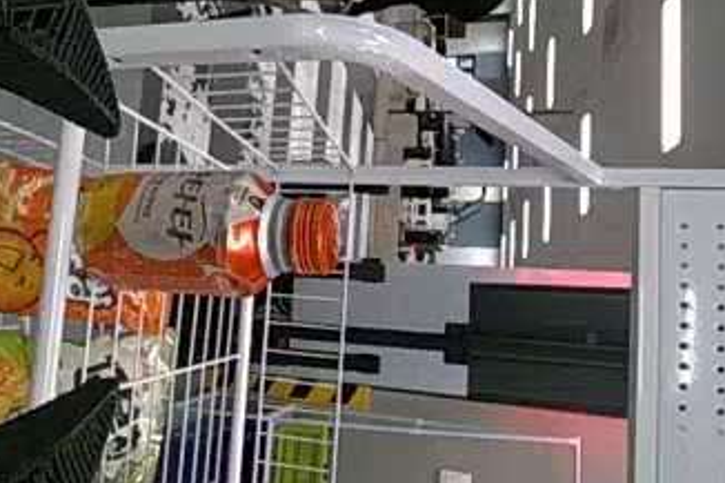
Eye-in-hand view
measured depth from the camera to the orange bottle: 226 mm
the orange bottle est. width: 60 mm
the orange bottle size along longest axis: 134 mm
